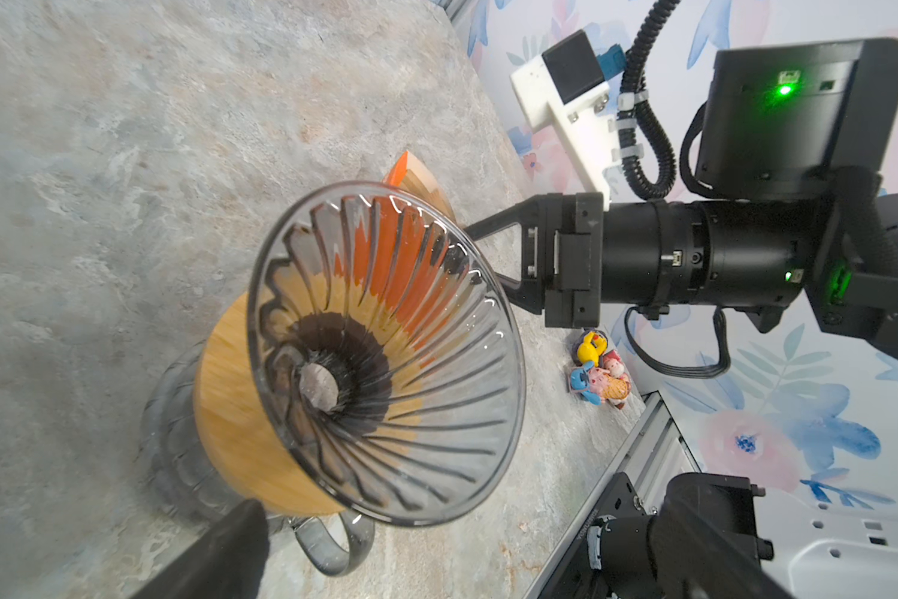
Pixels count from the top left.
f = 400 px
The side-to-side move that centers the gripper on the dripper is 38 mm to the left.
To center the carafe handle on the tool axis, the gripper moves 73 mm to the left and 128 mm down.
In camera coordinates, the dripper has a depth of 200 mm.
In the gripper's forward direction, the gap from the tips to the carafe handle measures 76 mm.
